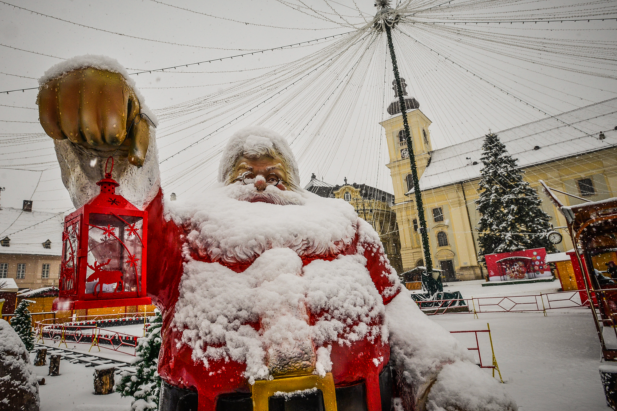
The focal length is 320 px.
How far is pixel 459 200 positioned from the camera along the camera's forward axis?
3041cm

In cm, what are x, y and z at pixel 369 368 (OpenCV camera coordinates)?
(24, 66, 135)

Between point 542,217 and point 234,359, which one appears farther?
point 542,217

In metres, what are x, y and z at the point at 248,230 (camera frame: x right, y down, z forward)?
(-0.26, 0.11, 1.35)

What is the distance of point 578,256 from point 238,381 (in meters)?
7.63

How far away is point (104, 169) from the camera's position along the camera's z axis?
118 cm

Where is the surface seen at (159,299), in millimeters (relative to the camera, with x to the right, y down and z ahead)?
(-696, 438, 1454)

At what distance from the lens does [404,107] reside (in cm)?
1065

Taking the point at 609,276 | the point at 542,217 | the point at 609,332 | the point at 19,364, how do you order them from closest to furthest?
the point at 19,364, the point at 609,332, the point at 609,276, the point at 542,217

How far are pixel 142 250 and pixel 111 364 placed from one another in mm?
8000

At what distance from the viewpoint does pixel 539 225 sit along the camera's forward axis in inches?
936

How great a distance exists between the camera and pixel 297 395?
3.49ft

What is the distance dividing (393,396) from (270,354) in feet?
2.61

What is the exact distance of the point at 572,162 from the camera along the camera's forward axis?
27.1m

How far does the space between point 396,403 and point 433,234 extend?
31.4m

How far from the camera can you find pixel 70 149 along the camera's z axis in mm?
1157

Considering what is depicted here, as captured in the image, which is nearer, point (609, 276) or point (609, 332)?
point (609, 332)

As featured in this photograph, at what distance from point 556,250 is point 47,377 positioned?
97.7 ft

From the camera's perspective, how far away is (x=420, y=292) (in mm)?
15306

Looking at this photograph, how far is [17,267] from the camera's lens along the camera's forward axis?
25234mm

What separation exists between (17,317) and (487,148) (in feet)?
92.6

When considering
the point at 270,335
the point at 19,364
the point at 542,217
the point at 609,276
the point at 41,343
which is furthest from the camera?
the point at 542,217

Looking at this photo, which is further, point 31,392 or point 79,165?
point 31,392
